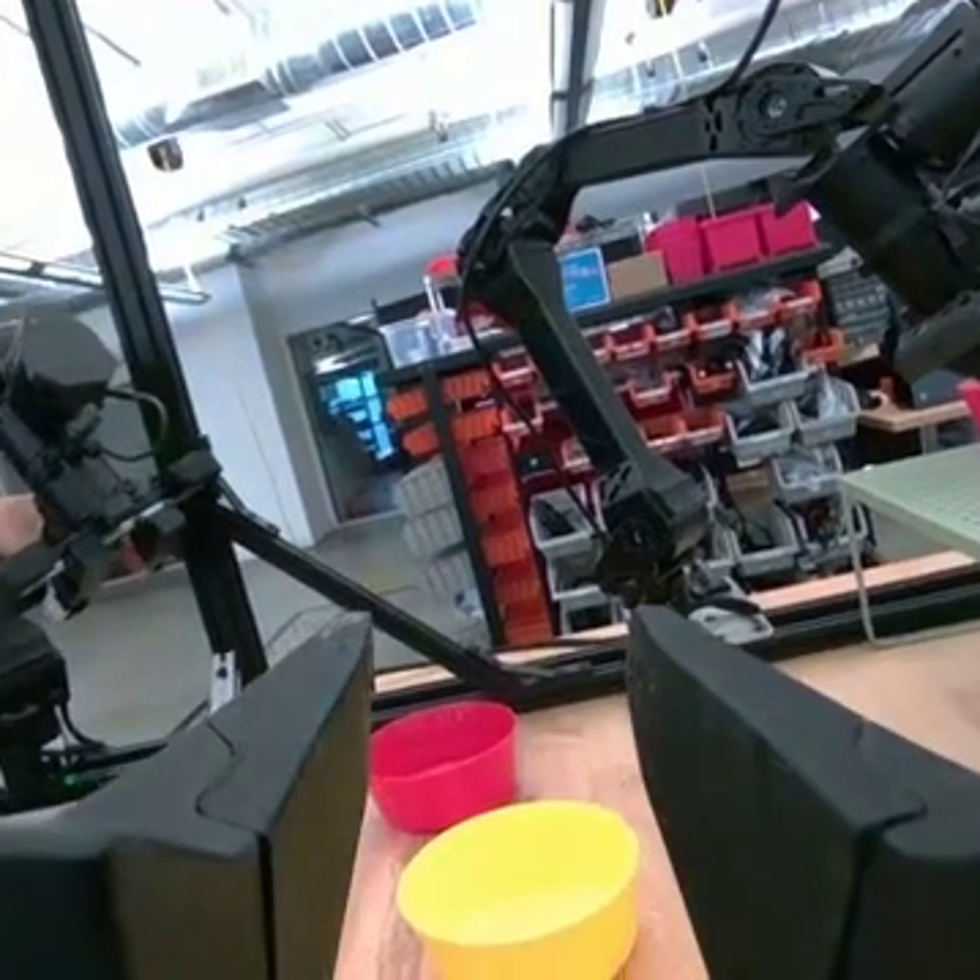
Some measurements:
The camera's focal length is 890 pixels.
Distance between end-effector fingertips and the yellow bowl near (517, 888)? Reply in plain English. Answer: Something like 0.420 m.
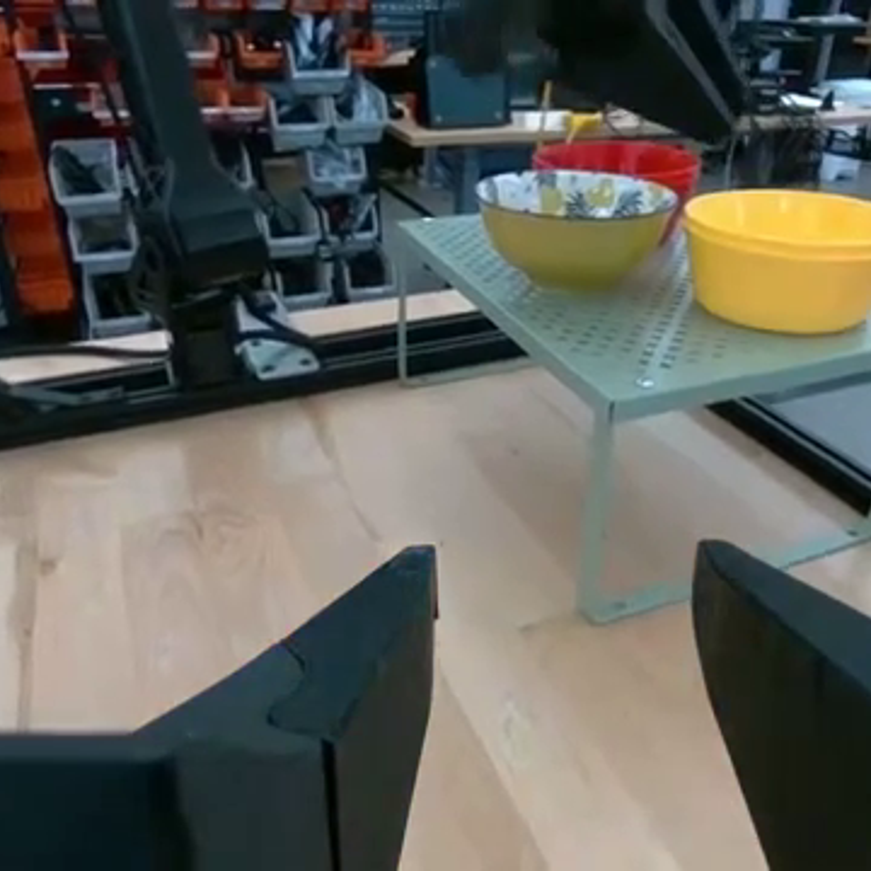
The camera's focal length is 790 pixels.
Distance between end-effector fingertips and the bowl near (572, 221)? Reply in plain English. Answer: Something like 0.327 m.
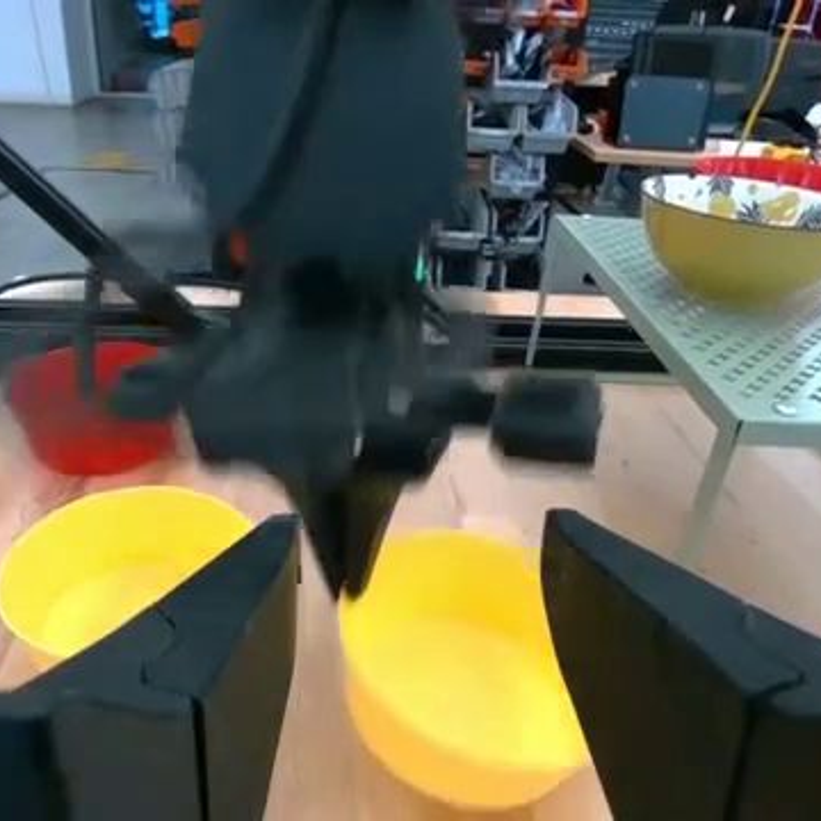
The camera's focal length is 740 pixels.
Distance between end-effector fingertips and the red mini bowl near (90, 443)? Reply in plain English. Answer: Something like 0.396 m.
